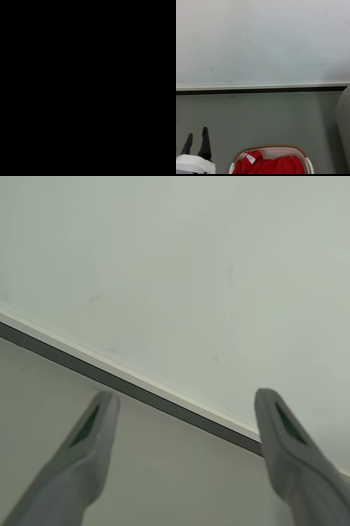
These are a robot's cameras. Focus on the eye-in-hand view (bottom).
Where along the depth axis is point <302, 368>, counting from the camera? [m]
0.706

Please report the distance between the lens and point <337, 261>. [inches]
22.9

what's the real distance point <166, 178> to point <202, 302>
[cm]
21.9

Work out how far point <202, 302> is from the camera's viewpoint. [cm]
65.3

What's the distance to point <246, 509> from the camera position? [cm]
71.0

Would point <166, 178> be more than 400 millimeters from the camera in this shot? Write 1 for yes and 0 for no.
1

